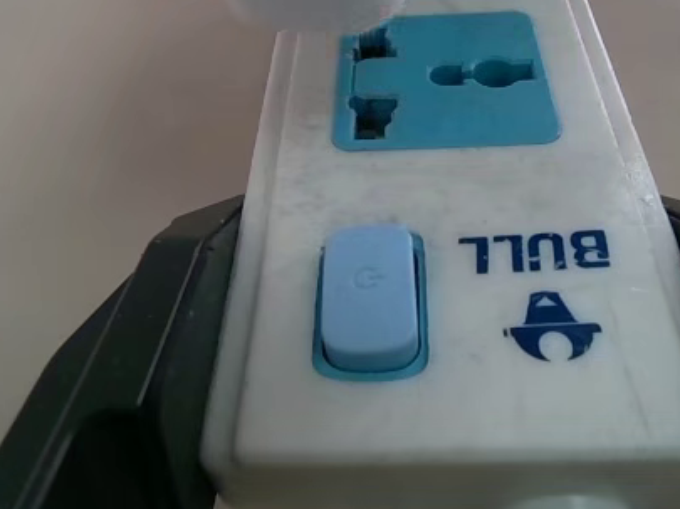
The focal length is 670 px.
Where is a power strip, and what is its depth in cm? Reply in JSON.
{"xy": [593, 434], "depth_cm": 6.6}
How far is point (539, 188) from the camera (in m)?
0.088
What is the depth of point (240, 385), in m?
0.071
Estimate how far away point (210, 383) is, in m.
0.072
